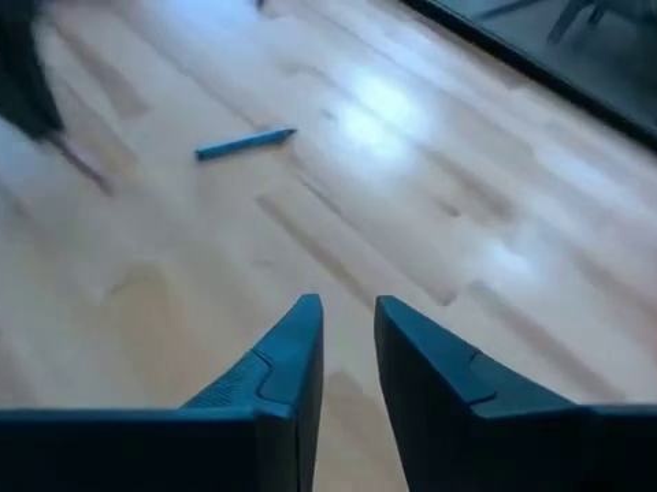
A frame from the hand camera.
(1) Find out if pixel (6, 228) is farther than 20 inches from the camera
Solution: No.
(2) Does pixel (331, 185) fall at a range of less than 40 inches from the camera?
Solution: Yes.
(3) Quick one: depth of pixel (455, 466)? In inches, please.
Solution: Roughly 2.6 inches.
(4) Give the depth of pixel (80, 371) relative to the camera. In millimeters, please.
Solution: Roughly 237 millimeters.
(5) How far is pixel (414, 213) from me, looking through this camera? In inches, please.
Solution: Roughly 14.3 inches.
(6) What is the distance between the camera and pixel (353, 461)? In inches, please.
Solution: Roughly 9.4 inches.
